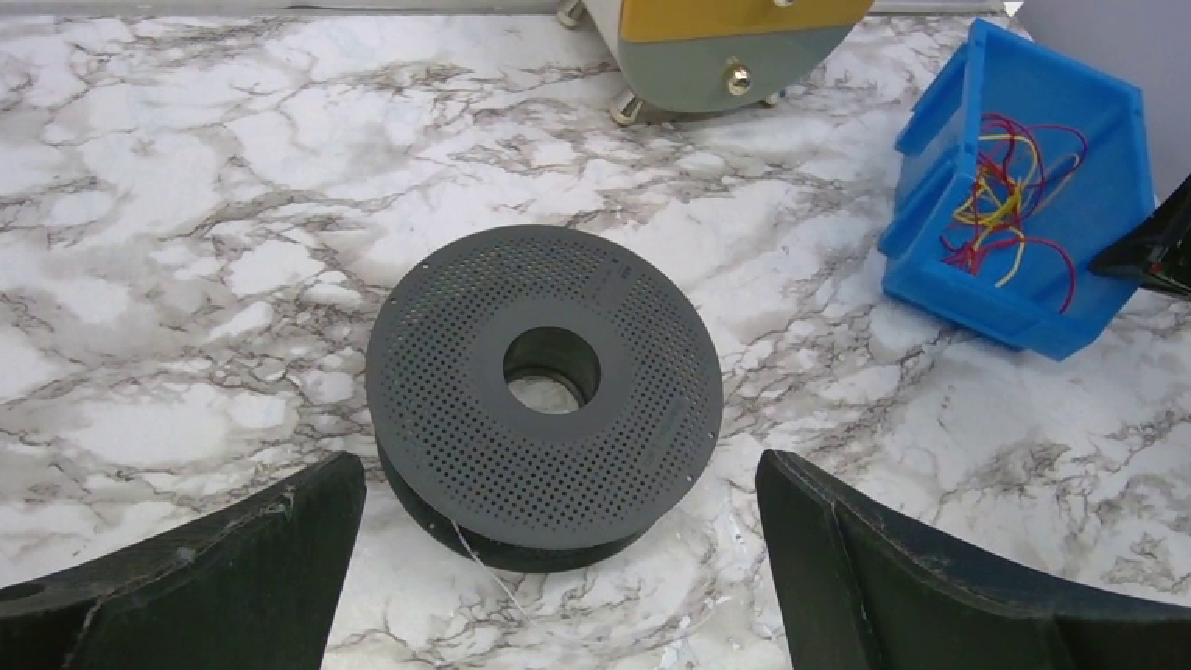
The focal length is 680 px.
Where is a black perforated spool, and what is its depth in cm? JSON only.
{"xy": [533, 299], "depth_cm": 39.1}
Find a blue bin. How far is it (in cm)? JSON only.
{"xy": [1009, 78], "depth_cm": 56.2}
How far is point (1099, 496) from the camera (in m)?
0.50
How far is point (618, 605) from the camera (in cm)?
38.9
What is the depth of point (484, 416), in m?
0.35
